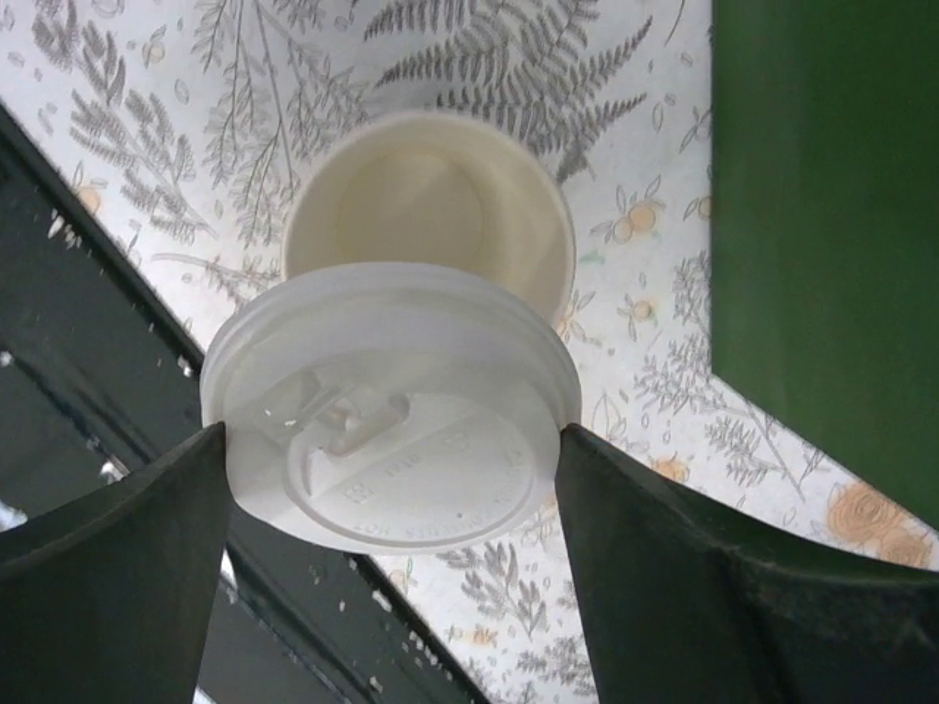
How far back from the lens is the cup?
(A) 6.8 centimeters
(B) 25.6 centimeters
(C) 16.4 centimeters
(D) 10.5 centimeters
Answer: B
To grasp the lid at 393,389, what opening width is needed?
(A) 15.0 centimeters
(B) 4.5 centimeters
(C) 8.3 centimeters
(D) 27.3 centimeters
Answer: C
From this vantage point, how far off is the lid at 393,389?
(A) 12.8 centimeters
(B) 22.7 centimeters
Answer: A
